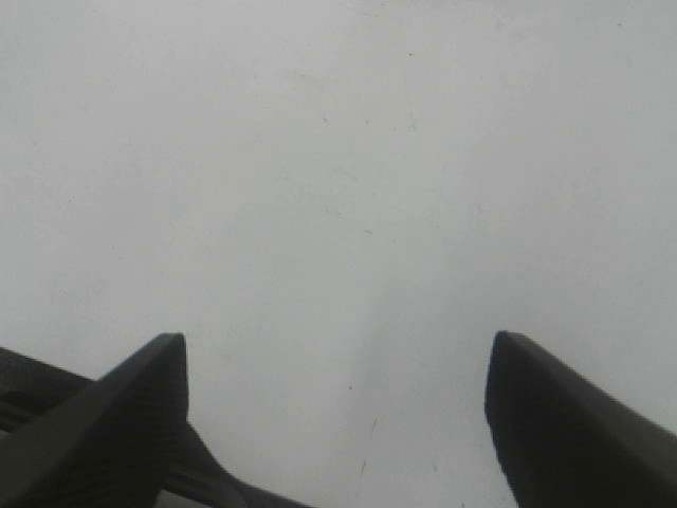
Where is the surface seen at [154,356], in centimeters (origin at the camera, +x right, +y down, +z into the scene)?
(-3.5, 2.3, 10.1)

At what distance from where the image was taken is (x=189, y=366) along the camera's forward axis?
1.023 feet

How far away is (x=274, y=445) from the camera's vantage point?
0.997 feet

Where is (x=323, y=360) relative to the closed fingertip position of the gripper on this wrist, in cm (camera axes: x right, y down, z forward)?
(-0.9, 4.4, 19.5)

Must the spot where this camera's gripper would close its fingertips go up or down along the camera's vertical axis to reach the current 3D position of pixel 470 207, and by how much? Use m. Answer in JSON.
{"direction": "up", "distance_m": 0.048}

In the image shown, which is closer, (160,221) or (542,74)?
(160,221)

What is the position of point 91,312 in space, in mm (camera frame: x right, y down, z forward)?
(-146, 47, 315)

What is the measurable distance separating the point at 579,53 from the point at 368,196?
18.2cm

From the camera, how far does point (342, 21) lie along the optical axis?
0.37 metres

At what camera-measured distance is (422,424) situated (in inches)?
12.22

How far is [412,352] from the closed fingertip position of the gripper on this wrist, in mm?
208

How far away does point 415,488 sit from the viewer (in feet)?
0.99

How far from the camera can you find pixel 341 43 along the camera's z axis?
36.3 cm

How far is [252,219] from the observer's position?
33.3 cm

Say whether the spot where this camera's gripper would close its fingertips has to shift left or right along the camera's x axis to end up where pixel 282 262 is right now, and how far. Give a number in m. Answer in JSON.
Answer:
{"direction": "left", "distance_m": 0.035}

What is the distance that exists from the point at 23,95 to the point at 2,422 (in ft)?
0.66

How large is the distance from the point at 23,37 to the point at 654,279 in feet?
1.44

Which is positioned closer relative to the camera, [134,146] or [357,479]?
[357,479]

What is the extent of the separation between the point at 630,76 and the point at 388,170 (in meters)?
0.18

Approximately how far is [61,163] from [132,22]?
0.11 metres

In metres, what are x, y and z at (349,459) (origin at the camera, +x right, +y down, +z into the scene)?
(0.006, 0.129, 0.304)

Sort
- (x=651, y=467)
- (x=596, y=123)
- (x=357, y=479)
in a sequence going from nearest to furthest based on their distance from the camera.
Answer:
(x=651, y=467) → (x=357, y=479) → (x=596, y=123)

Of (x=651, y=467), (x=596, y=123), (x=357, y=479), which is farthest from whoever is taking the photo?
(x=596, y=123)

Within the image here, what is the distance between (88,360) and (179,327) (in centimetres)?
5.4

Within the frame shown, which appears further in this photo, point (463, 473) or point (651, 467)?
point (463, 473)

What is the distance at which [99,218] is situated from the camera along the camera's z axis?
12.91 inches

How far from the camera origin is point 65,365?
1.012 ft
